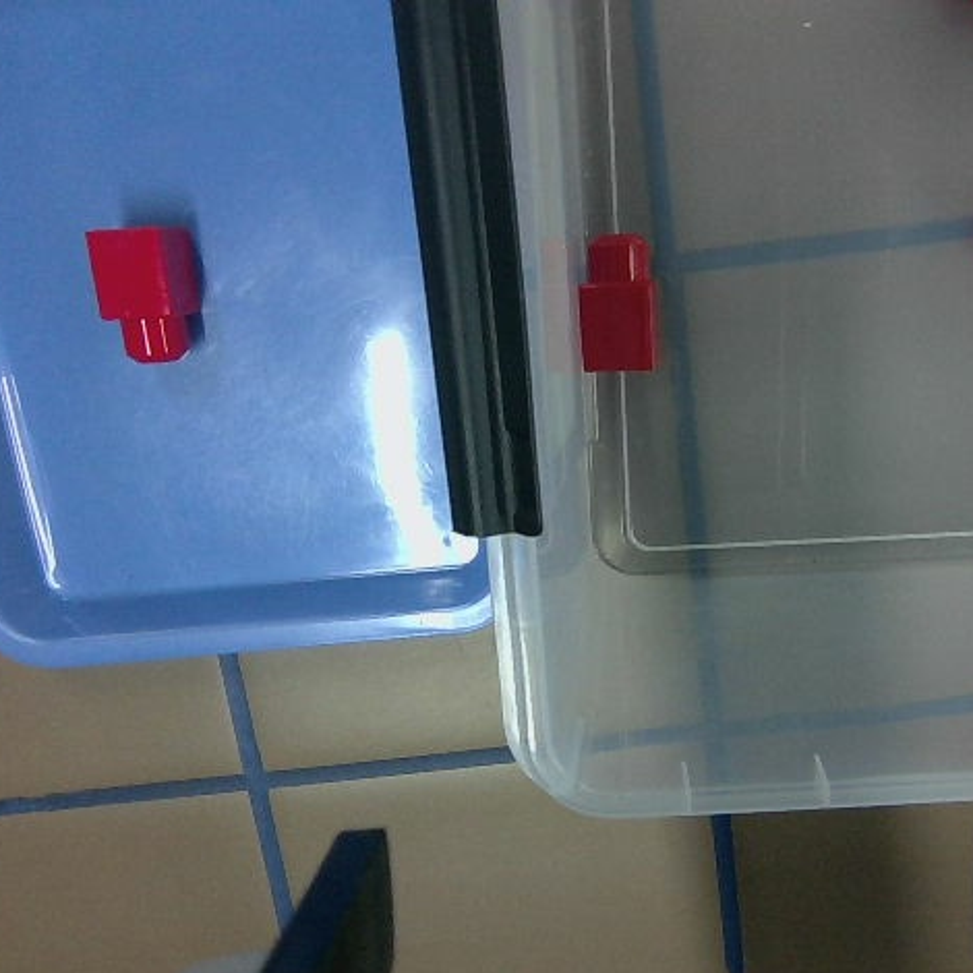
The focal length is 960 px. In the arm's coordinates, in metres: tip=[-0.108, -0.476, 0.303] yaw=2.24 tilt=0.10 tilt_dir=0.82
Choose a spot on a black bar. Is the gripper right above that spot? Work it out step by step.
Black bar: pixel (448, 42)
Spot straight below the gripper: (623, 484)
Error right in the picture ≈ -0.048 m
Error up in the picture ≈ 0.153 m
Picture right, in the arm's axes = (cos(yaw), sin(yaw)) = (cos(2.24), sin(2.24)) = (-0.620, 0.784)
Picture up, in the arm's axes = (-sin(yaw), cos(yaw)) = (-0.784, -0.620)
Move = error right * picture right + error up * picture up = -0.048 * (-0.620, 0.784) + 0.153 * (-0.784, -0.620) = (-0.090, -0.132) m
Goal = tip + move = (-0.108, -0.476) + (-0.090, -0.132) = (-0.198, -0.608) m
Length of the move = sqrt((-0.090)^2 + (-0.132)^2) = 0.160 m
Lined up (within 0.02 m)? 0.160 >= 0.02, so no
